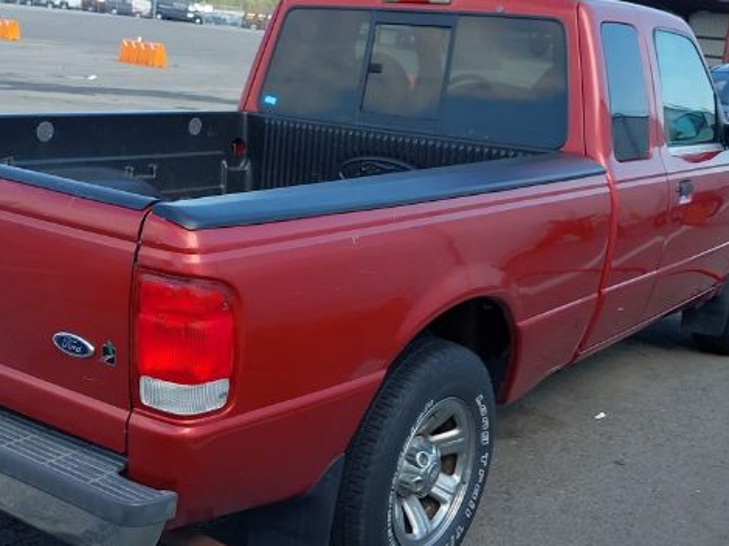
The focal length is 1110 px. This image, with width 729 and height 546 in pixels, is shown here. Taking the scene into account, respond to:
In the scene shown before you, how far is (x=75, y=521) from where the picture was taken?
2653mm

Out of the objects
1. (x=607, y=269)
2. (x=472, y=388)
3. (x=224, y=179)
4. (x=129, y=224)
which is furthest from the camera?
(x=224, y=179)

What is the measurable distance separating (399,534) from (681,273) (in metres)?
2.46

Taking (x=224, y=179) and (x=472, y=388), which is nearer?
(x=472, y=388)

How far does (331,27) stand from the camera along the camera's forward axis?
5.09 metres

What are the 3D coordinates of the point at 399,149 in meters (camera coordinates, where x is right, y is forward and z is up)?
(0.15, 4.80, 0.53)

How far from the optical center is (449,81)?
474 centimetres

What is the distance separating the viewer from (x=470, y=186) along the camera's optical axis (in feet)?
11.5

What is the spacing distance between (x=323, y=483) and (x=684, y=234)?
272cm

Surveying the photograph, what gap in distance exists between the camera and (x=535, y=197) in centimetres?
380

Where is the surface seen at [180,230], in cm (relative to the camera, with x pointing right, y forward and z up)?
(-43, 255, 10)

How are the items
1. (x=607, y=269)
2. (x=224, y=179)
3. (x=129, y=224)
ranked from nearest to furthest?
1. (x=129, y=224)
2. (x=607, y=269)
3. (x=224, y=179)

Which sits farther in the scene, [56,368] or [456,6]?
[456,6]

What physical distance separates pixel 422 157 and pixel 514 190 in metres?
1.09

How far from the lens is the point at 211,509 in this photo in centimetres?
284

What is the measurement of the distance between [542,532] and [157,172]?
2.32 m

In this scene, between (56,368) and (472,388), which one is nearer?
(56,368)

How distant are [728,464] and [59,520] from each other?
338 cm

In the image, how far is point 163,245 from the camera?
2558mm

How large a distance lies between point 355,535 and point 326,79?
250 centimetres

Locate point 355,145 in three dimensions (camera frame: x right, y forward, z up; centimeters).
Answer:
(-4, 495, 57)

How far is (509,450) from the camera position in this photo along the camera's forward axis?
16.3 feet

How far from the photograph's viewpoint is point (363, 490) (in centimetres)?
322
